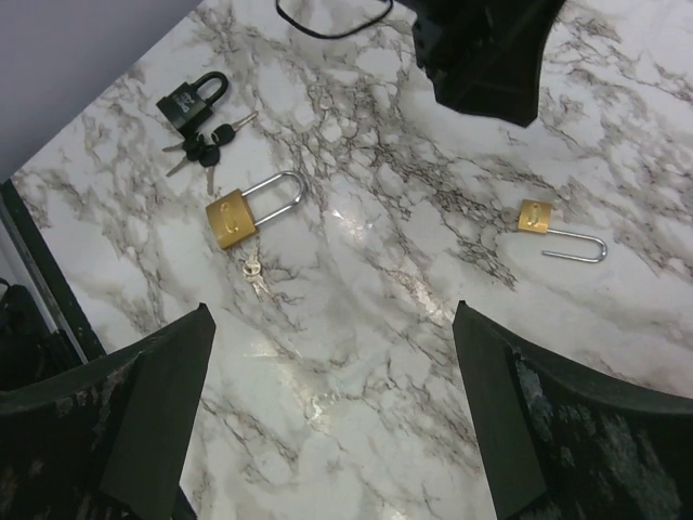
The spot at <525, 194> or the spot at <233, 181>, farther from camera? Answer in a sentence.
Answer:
The spot at <233, 181> is the farther one.
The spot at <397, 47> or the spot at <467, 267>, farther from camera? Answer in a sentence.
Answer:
The spot at <397, 47> is the farther one.
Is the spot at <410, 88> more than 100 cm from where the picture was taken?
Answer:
No.
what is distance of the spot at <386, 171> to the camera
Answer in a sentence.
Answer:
The camera is 45.2 cm from the spot at <386, 171>.
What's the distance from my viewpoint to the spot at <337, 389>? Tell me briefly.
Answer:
Somewhere near 41.1 cm.
